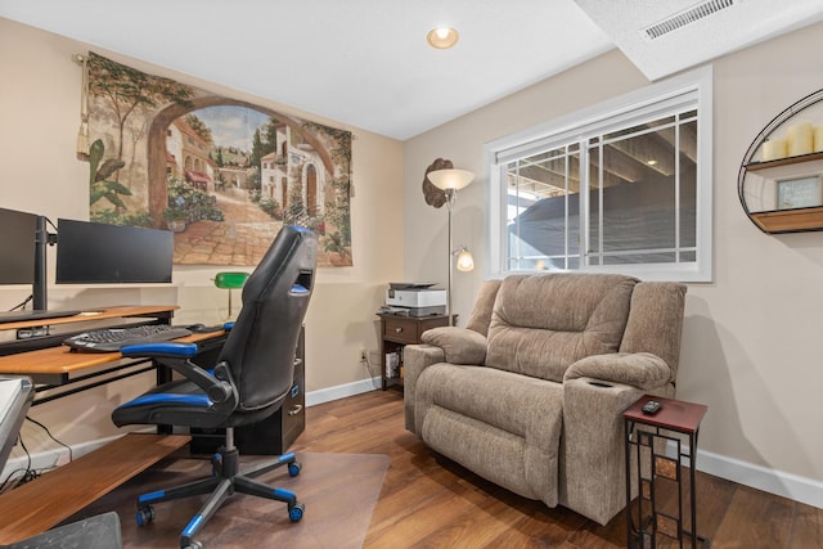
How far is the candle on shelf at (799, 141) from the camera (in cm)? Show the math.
Opposite edges: (799, 123), (799, 155)
Real size ≈ 14.3 cm
Apparent size = 155 − 123 = 32 px
Focal length ≈ 380 px
Distance = focal length × real size / apparent size = 380 × 14.3 / 32 = 169.8 cm
